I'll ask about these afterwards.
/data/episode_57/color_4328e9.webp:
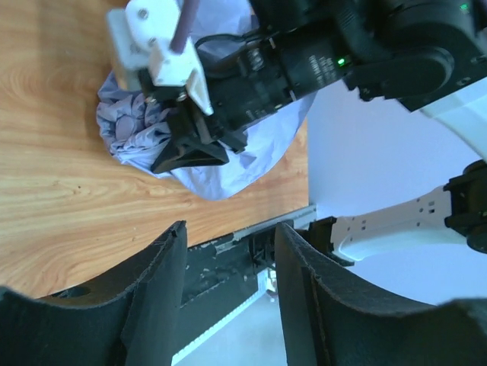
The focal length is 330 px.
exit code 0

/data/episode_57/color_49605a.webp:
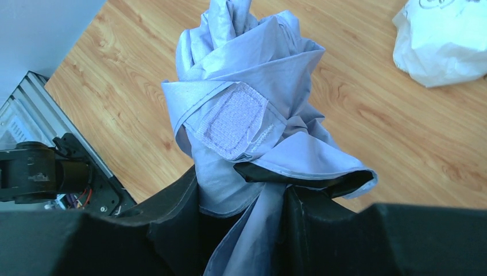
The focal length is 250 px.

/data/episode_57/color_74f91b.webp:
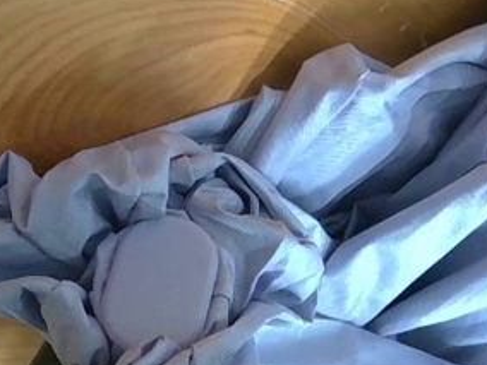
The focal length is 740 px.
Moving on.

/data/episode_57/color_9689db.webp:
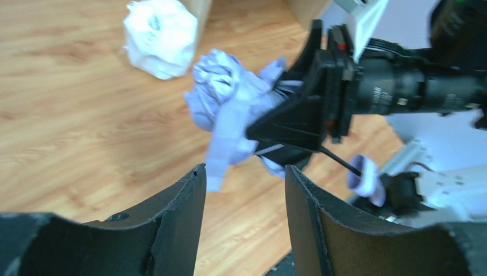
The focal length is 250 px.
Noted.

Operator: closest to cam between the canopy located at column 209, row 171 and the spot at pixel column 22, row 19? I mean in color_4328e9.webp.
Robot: spot at pixel column 22, row 19
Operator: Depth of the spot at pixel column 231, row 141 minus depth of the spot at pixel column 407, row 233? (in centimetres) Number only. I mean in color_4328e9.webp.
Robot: -15.3
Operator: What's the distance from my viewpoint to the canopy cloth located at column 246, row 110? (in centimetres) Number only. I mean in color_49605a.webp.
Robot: 9.6
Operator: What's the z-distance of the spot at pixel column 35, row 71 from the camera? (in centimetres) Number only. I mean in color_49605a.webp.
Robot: 58.0
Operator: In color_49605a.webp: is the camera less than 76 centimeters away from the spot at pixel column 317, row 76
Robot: Yes.
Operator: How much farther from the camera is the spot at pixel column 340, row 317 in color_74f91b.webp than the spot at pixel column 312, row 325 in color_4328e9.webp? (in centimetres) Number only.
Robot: 6.6
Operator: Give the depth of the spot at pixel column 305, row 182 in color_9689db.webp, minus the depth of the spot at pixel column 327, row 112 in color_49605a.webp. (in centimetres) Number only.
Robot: -25.3
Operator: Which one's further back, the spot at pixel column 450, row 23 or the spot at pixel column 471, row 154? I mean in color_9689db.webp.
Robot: spot at pixel column 471, row 154
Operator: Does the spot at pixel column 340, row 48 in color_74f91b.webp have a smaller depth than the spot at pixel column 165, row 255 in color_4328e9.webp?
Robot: No.
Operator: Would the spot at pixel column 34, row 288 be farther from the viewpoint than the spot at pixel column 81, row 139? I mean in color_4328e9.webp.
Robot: No.
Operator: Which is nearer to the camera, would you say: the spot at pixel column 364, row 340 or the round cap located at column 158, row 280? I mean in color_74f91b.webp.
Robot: round cap located at column 158, row 280
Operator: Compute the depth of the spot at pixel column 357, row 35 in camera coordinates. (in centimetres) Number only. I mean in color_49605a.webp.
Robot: 36.9
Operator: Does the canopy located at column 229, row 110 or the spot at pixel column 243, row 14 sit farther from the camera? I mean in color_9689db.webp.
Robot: spot at pixel column 243, row 14
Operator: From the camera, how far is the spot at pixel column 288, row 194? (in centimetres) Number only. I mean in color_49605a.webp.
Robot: 9.3
